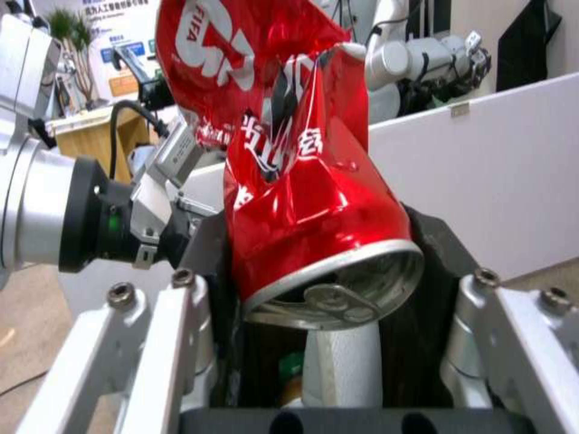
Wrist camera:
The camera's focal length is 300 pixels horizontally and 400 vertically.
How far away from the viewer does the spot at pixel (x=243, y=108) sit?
~11.8 cm
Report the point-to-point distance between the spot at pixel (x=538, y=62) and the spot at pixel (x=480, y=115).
~95.3 cm
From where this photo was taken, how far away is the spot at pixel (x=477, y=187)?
~72.8 cm
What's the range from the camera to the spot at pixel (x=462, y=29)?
~178.7 cm
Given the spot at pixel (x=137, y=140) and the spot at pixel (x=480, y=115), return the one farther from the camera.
the spot at pixel (x=137, y=140)
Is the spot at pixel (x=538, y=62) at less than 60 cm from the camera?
no
